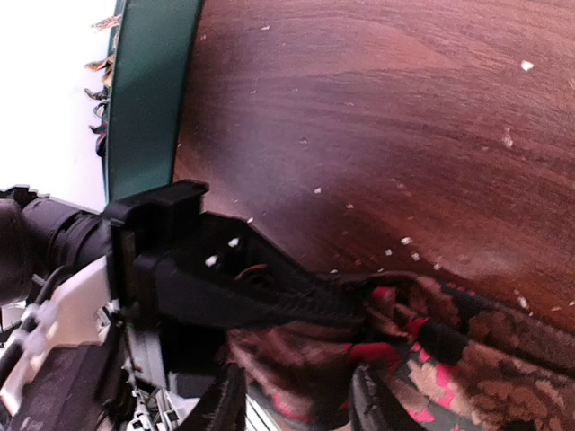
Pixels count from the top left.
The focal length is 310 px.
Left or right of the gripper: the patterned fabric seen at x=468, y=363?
right
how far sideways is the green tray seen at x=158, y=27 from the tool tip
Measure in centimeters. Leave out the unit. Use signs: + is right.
-13.7
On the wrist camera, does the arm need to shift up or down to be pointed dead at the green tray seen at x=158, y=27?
up
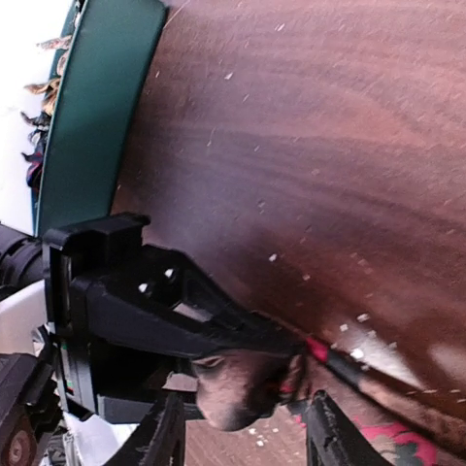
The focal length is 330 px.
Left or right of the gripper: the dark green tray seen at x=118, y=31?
left
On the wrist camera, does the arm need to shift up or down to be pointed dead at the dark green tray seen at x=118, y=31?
up
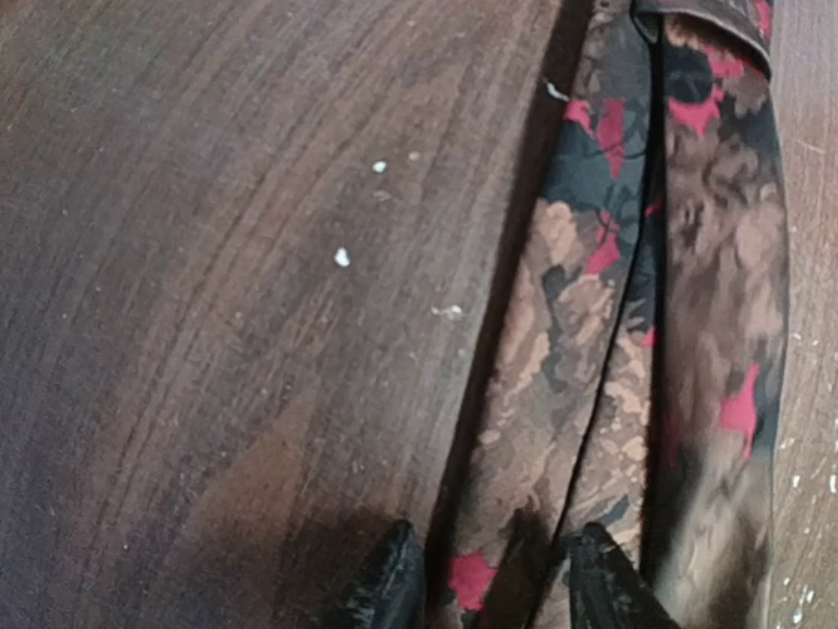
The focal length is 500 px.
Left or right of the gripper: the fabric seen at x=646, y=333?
right
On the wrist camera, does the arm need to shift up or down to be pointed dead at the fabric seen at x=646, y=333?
up
